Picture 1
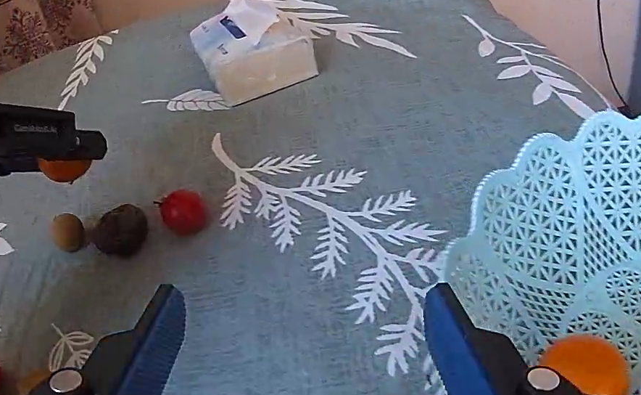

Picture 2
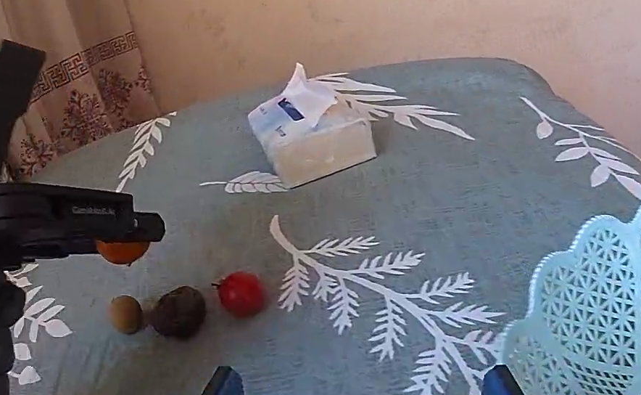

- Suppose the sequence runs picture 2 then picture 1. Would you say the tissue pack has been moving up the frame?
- yes
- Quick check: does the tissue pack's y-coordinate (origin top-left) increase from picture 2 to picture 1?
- no
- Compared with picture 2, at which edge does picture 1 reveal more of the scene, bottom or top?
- bottom
